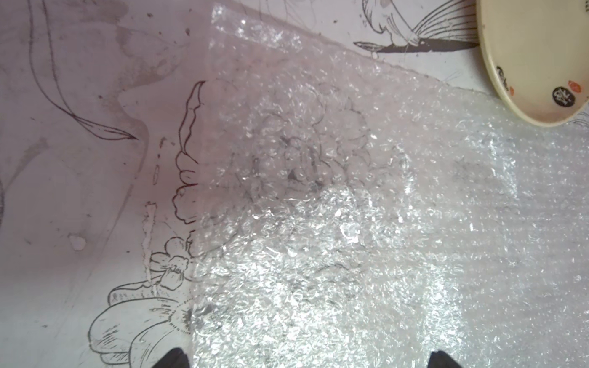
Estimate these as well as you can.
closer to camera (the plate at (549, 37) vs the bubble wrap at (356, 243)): the bubble wrap
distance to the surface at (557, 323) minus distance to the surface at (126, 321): 11.5 centimeters
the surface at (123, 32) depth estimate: 12.6 centimeters
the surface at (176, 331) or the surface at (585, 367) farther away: the surface at (585, 367)
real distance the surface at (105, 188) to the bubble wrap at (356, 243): 12.9 centimeters
